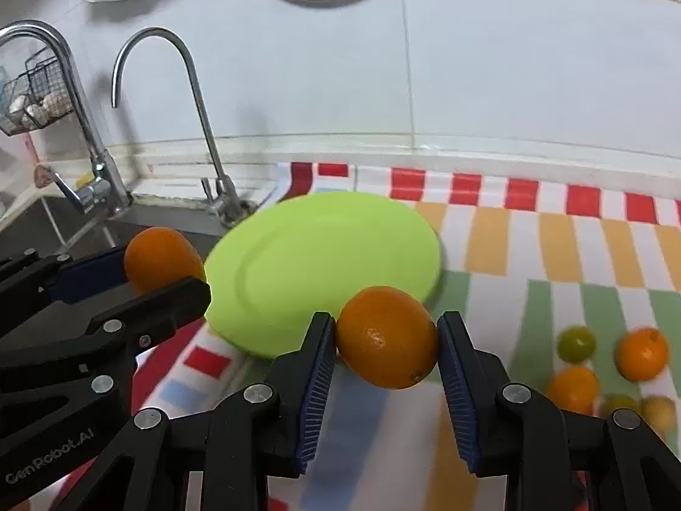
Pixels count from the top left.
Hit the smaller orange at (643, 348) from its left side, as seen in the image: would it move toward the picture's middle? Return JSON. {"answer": "no"}
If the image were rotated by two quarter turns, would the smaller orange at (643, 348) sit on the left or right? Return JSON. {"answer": "left"}
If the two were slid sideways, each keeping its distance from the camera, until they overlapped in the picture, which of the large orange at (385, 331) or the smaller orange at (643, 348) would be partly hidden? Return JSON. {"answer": "the smaller orange"}
